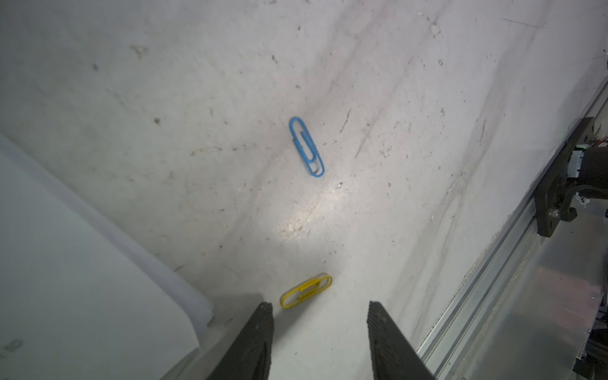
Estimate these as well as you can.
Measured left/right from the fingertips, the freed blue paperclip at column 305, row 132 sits 4 mm left.
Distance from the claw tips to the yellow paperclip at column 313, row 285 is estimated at 14 mm.
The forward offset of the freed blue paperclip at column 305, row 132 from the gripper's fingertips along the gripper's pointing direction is 35 mm.
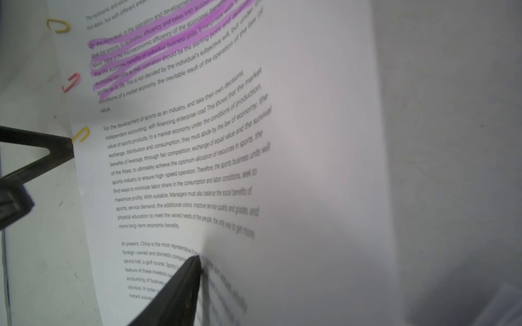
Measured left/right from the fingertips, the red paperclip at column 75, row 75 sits 144 mm left.
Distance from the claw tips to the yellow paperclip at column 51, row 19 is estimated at 239 mm.
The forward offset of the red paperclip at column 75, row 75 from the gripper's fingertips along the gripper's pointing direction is 96 mm.
